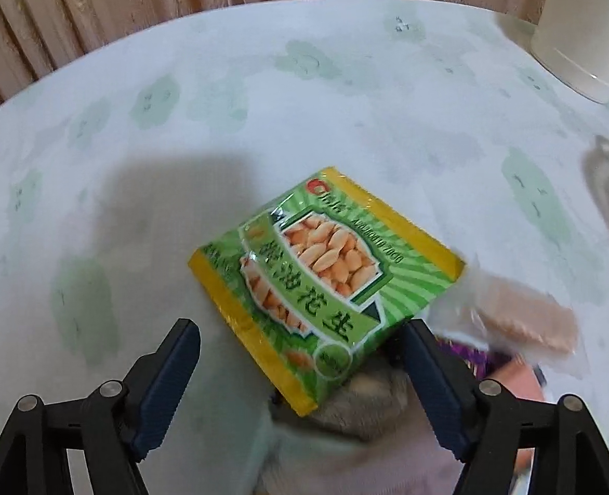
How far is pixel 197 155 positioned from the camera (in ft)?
0.592

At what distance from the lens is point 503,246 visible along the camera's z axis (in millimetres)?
146

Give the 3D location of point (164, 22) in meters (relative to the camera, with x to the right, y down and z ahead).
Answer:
(-0.300, -0.484, 0.514)

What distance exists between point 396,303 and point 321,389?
0.041 metres

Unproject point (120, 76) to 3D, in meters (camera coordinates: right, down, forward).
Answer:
(-0.166, -0.153, 0.223)

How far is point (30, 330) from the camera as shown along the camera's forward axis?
13.2 centimetres

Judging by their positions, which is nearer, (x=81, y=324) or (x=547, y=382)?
(x=547, y=382)

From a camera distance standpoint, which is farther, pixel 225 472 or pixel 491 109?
pixel 491 109

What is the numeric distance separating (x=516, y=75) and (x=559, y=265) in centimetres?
20.4

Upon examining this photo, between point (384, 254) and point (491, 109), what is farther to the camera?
point (491, 109)

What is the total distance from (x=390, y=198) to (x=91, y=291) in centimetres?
16.8

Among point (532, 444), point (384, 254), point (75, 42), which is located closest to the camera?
point (532, 444)

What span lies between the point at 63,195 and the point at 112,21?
2.086 feet

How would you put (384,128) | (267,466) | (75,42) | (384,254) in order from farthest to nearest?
(75,42) > (384,128) > (384,254) > (267,466)

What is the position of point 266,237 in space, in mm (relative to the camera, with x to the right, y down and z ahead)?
(-17, -4, 139)

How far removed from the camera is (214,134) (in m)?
0.188

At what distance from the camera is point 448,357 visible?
8.6 cm

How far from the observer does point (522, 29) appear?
26.7 cm

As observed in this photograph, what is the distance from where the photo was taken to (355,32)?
0.245 metres

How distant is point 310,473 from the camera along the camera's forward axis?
0.291 ft

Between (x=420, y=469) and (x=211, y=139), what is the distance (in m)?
0.199

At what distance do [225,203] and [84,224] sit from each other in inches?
3.69

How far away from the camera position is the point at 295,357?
0.110 metres
